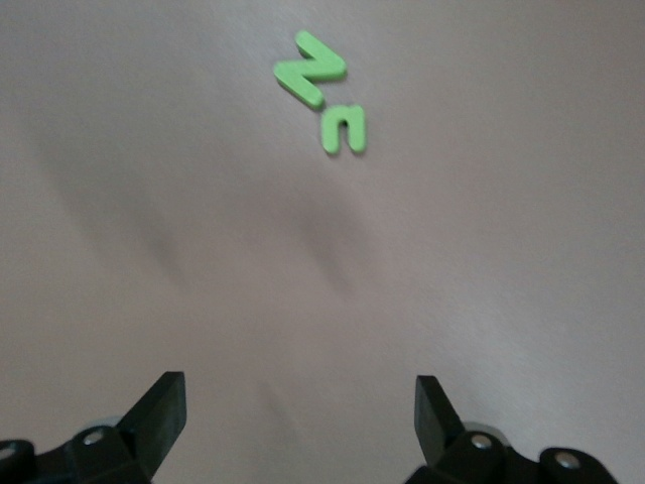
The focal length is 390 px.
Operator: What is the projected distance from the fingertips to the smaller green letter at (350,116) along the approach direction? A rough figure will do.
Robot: Around 60 millimetres
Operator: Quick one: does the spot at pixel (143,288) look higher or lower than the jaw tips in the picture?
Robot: Higher
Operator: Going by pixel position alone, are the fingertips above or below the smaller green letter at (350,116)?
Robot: Below
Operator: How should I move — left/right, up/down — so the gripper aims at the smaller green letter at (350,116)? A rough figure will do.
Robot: 24 millimetres right, 128 millimetres up
